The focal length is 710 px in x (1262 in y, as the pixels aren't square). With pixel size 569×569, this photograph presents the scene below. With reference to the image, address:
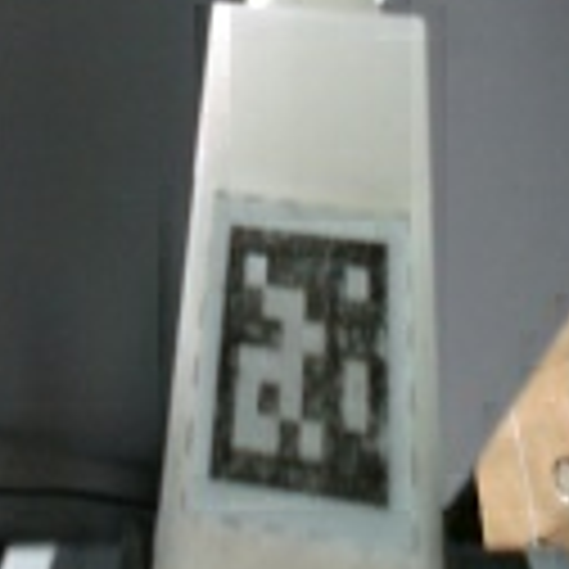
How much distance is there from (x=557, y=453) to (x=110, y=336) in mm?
1988

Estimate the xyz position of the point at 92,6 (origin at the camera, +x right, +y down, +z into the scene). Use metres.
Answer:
(-0.064, -0.052, 0.231)

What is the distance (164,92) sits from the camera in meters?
0.25

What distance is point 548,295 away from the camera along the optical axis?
0.33 meters

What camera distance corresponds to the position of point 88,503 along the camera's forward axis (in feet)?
1.41

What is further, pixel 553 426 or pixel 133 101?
pixel 553 426

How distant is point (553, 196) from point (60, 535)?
31.7 cm

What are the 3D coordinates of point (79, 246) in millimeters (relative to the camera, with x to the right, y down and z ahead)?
(-87, -9, 298)

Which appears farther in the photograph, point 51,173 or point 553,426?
point 553,426

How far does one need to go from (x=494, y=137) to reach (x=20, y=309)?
20.8 cm

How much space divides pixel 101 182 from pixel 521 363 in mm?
212

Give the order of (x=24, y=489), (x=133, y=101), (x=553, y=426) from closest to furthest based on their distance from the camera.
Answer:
(x=133, y=101), (x=24, y=489), (x=553, y=426)

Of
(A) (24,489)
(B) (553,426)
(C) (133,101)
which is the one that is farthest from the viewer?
(B) (553,426)

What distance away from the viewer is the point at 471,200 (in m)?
0.29

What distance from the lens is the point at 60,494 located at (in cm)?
42.1

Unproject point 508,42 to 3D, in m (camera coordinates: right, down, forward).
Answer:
(0.077, -0.047, 0.250)

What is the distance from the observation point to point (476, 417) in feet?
1.29

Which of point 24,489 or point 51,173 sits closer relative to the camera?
point 51,173

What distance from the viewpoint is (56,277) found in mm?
308

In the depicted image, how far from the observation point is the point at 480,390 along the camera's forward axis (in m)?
0.38

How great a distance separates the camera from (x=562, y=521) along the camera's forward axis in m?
2.28

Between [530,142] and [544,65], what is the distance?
0.03 meters

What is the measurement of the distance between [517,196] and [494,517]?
2100 millimetres
